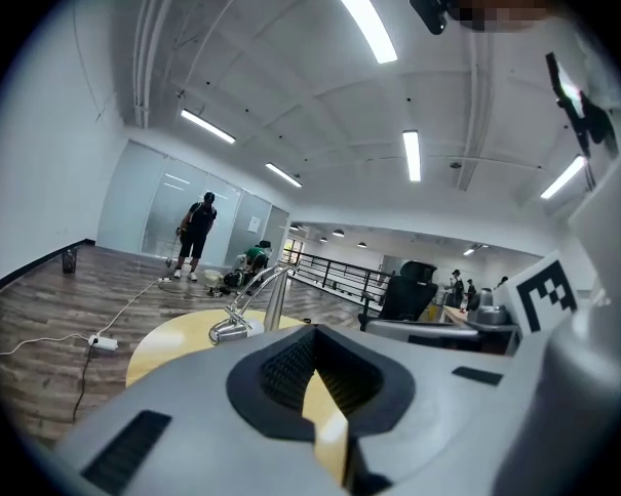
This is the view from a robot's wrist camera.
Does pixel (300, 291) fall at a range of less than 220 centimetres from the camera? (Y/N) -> N
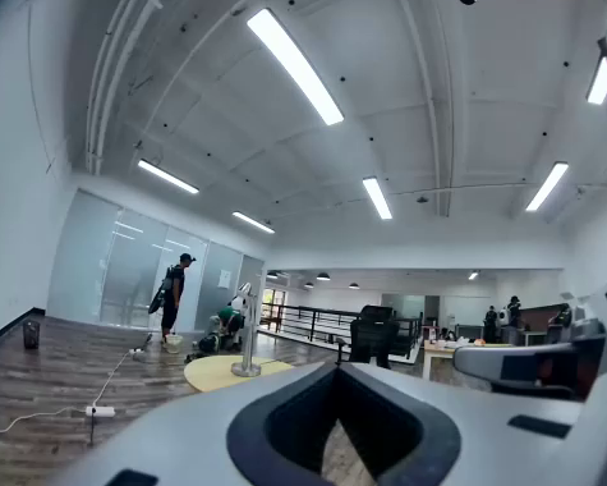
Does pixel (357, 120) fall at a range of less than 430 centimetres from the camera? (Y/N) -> Y
